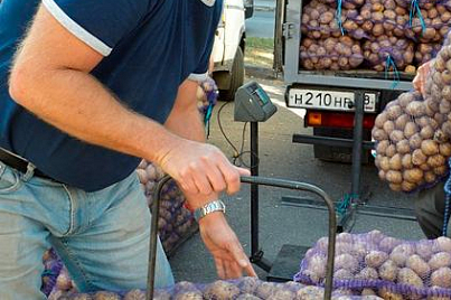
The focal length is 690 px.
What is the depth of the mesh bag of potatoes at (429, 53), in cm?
511.3
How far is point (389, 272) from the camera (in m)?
2.172
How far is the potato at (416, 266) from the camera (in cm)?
218.2
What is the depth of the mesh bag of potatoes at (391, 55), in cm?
505.9
